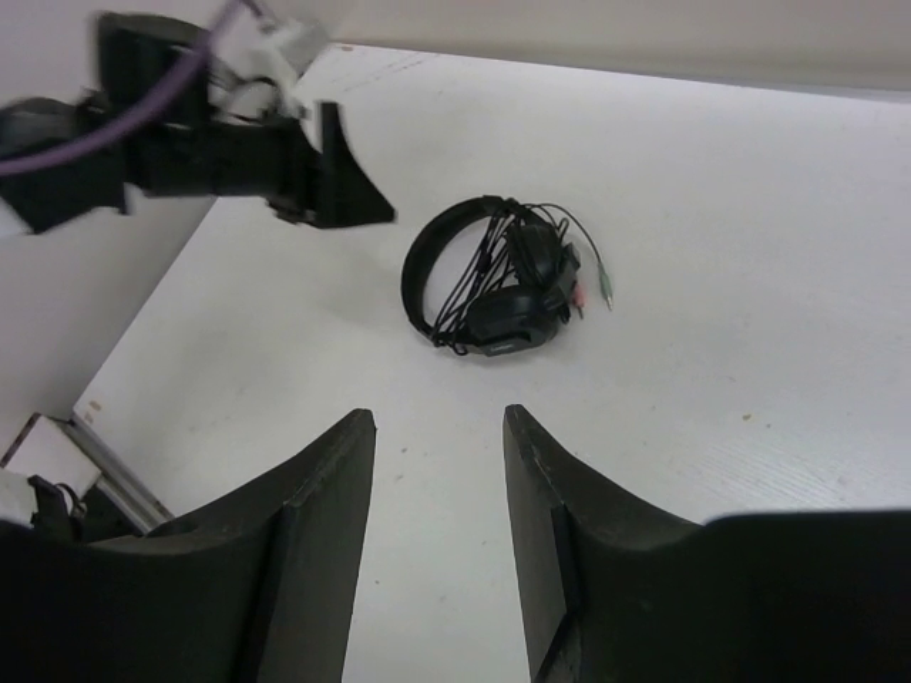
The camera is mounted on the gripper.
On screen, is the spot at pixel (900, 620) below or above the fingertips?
below
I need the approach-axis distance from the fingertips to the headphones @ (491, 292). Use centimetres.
28.7 cm
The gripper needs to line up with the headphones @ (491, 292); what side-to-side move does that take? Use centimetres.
right: 3.7 cm
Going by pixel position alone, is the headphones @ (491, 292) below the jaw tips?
no
